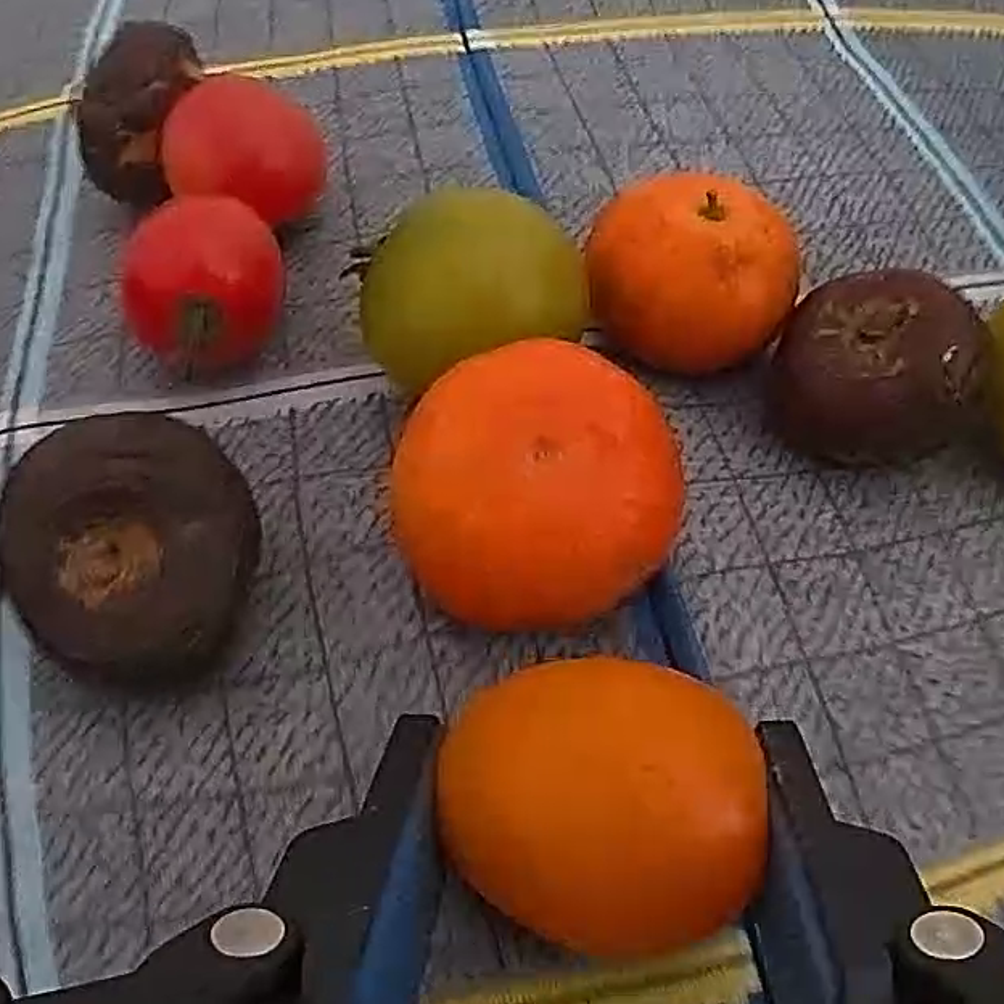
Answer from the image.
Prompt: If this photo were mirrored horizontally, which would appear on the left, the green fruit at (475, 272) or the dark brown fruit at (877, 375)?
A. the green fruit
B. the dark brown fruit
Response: B

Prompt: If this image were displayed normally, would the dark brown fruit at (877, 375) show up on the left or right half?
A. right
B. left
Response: A

